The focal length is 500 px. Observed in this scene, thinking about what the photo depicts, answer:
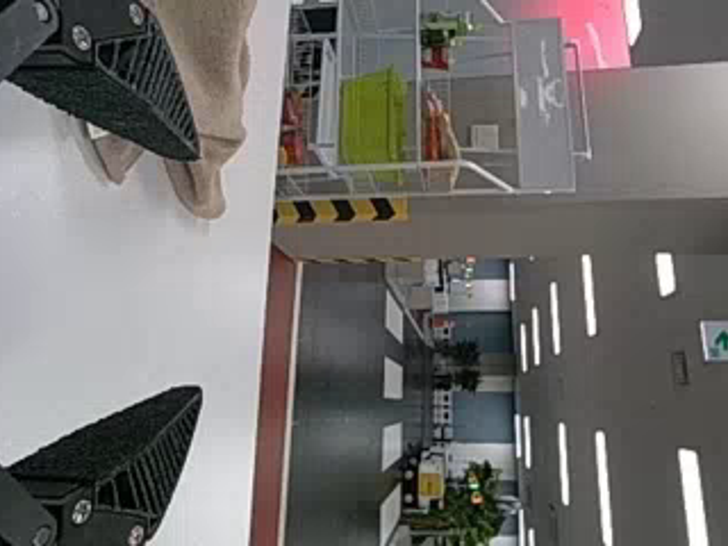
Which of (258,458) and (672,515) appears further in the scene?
(672,515)

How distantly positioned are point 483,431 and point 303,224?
10.99 metres

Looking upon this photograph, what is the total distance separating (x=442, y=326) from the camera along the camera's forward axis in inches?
505.72

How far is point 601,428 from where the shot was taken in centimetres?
575.0

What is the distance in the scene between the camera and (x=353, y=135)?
1.66 metres

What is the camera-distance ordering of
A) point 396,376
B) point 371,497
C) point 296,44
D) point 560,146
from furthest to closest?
point 396,376
point 371,497
point 296,44
point 560,146

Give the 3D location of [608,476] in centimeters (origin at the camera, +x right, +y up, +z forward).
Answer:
(280.6, -233.5, 547.9)

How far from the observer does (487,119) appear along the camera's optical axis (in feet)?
7.57

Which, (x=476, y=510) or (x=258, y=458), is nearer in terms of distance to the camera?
(x=258, y=458)

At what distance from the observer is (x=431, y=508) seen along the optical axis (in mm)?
8109

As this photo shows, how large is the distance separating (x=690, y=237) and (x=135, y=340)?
2760 millimetres

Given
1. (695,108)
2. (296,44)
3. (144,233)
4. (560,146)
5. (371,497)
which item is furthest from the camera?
(371,497)

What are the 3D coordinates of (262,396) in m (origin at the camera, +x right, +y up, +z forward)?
(-0.531, -0.658, 2.655)

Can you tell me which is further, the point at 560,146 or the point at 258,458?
the point at 258,458

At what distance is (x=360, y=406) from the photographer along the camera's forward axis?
16.680ft

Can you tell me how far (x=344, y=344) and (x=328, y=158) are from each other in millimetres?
2656

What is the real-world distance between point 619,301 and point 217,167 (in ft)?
17.77

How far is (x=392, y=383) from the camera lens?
718.3 cm

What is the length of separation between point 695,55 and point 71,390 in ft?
13.93

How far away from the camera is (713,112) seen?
6.820ft

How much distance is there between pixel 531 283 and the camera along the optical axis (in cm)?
1035.0

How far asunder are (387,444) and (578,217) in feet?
16.77

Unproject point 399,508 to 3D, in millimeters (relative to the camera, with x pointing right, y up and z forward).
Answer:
(560, -3668, 7656)
